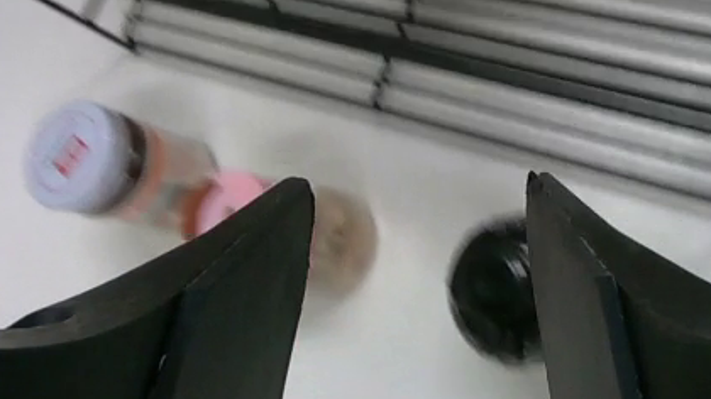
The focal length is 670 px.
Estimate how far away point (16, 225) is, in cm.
46.2
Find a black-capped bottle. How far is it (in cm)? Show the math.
Location: (493, 288)
Edges: (482, 225), (499, 361)
Apparent size = √((499 − 482)² + (361 − 225)²) = 137 px
True size ≈ 5.2 cm
Depth = focal length × true size ÷ apparent size = 670 × 5.2 ÷ 137 = 25.4 cm
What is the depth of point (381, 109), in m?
0.405
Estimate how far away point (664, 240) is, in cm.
33.9
